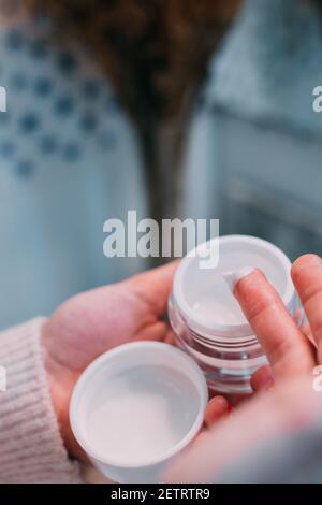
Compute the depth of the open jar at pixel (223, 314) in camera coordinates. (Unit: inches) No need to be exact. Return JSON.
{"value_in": 15}
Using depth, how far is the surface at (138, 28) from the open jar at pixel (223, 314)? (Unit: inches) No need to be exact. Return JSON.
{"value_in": 10}
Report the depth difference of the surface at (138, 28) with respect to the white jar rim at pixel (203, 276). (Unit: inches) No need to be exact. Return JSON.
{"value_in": 6}
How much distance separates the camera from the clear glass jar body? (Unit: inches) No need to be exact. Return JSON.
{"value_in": 14}
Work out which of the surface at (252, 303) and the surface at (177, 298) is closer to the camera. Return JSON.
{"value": "surface at (252, 303)"}
